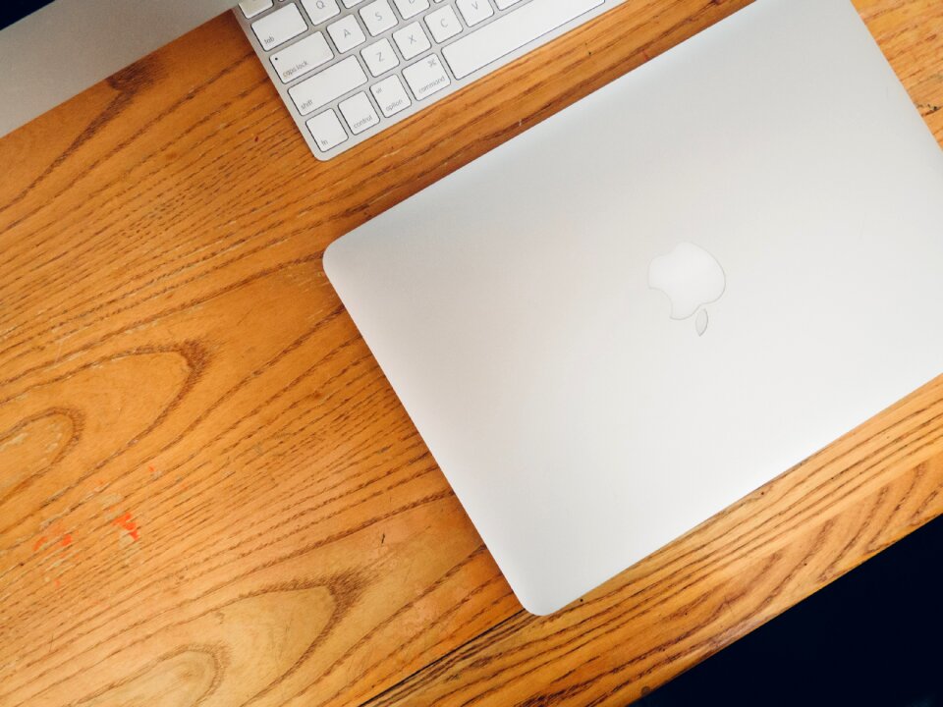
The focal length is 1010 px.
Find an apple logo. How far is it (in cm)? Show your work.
Pixel: (689, 282)
Endpoints: (672, 250), (706, 330)
Size in pixels = √((706 − 672)² + (330 − 250)²) = 87 px
True size ≈ 4.6 cm
Distance from the camera = focal length × true size ÷ size in pixels = 1010 × 4.6 ÷ 87 = 53.4 cm
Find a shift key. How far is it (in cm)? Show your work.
Pixel: (327, 85)
Endpoints: (295, 103), (360, 68)
Size in pixels = √((360 − 295)² + (103 − 68)²) = 74 px
True size ≈ 4.1 cm
Distance from the camera = focal length × true size ÷ size in pixels = 1010 × 4.1 ÷ 74 = 56.0 cm
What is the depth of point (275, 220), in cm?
57.7
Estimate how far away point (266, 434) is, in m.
0.580
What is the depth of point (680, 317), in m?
0.540
